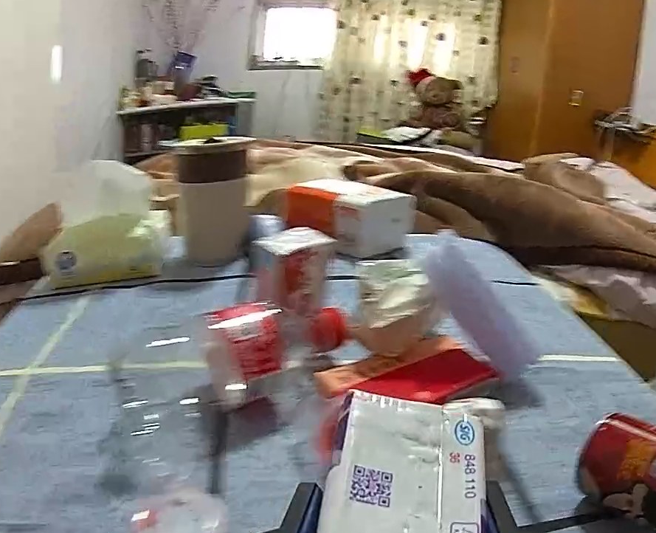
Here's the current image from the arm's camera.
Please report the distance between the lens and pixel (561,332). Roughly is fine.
369 mm

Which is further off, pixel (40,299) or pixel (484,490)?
pixel (40,299)

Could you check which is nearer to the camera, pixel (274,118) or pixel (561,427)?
pixel (561,427)

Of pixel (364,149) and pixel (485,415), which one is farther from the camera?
pixel (364,149)

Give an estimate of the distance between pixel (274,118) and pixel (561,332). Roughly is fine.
2631 mm

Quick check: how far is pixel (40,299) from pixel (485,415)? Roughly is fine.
448 mm

